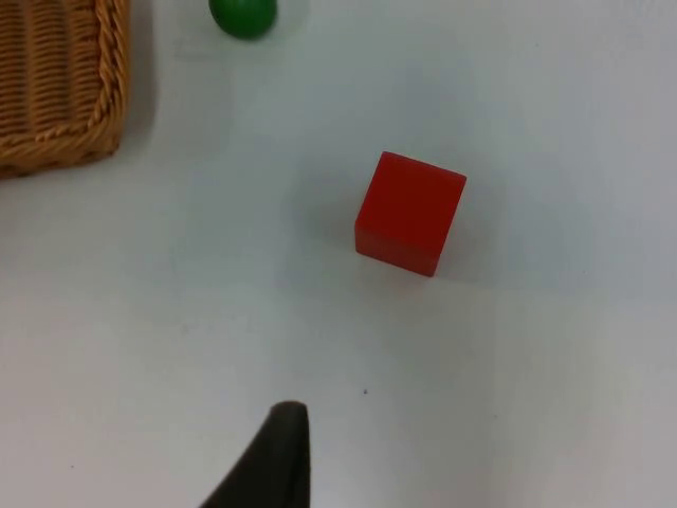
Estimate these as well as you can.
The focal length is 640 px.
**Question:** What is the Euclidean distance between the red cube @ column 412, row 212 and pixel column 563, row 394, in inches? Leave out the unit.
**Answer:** 5.2

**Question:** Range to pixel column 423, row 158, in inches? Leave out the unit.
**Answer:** 16.0

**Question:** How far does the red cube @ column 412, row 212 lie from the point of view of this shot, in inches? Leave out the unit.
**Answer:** 13.5

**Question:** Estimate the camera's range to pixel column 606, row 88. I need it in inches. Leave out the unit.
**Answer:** 16.4

